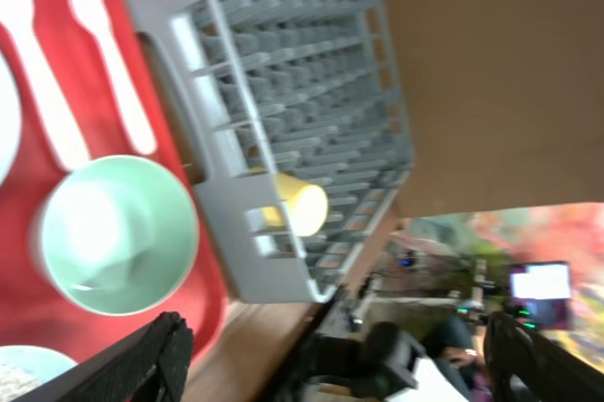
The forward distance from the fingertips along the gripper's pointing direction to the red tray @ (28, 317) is 11.5cm.
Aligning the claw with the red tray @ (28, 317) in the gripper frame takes 21.2cm to the left and 10.7cm down.
